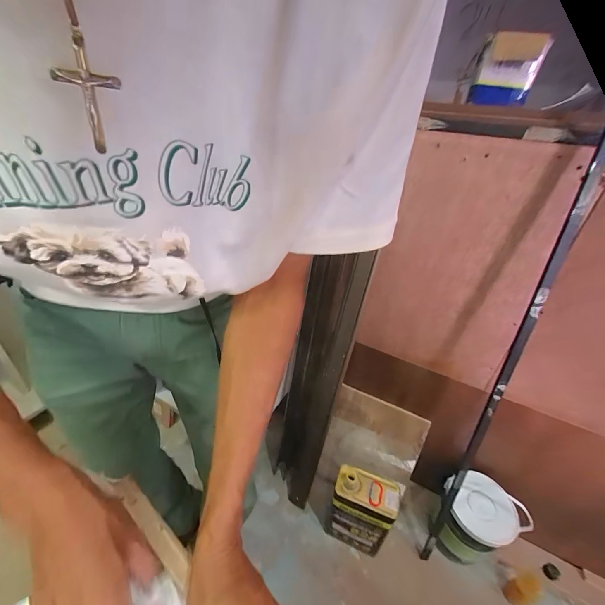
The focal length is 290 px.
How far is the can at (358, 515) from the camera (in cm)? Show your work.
Opposite edges: (374, 475), (346, 544)
Actual span ≈ 22.8 cm
Span in the image = √((374 − 346)² + (544 − 475)²) = 74 px
Depth = focal length × actual span / span in the image = 290 × 22.8 / 74 = 89.4 cm
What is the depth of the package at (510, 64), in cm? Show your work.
Opposite edges: (466, 102), (550, 35)
Actual span ≈ 18.3 cm
Span in the image = √((550 − 466)² + (102 − 35)²) = 107 px
Depth = focal length × actual span / span in the image = 290 × 18.3 / 107 = 49.6 cm
